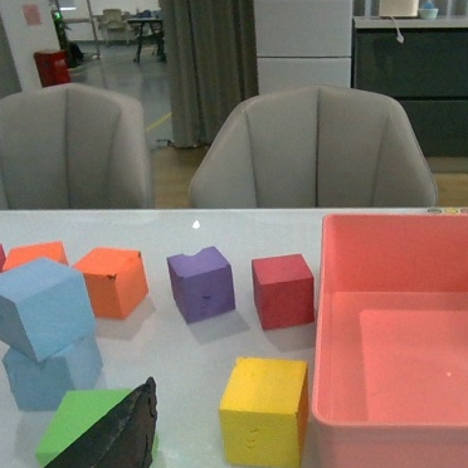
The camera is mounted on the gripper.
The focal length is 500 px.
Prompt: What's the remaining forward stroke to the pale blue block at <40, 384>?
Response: ~0.261 m

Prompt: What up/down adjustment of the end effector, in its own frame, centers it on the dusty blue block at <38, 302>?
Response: 0.152 m down

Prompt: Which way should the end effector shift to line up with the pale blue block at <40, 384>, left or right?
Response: left

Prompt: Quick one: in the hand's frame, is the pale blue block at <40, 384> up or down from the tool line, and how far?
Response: 0.236 m down

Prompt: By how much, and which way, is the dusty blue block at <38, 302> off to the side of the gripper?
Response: 0.225 m left

